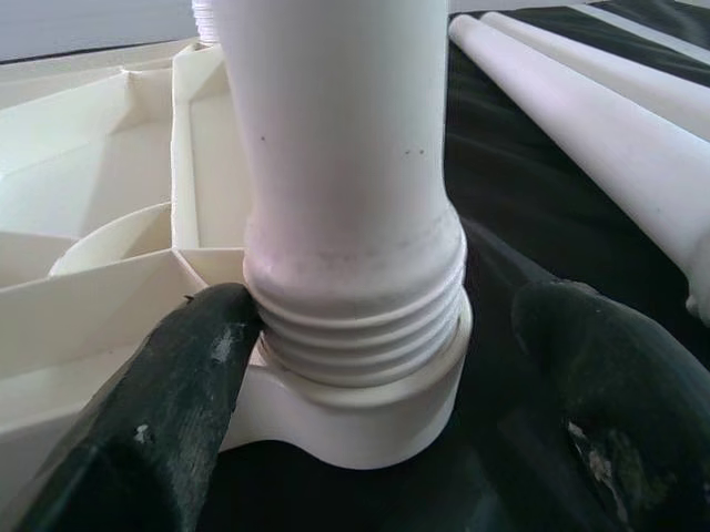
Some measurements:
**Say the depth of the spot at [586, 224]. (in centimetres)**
It's about 19.9 centimetres away.

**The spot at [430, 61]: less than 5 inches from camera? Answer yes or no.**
Yes

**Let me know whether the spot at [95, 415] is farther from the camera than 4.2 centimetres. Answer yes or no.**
Yes

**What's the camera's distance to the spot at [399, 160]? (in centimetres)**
That's 6.9 centimetres.

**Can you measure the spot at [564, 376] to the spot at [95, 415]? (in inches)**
The distance is about 3.0 inches.

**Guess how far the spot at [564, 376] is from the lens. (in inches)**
3.1 inches, roughly.

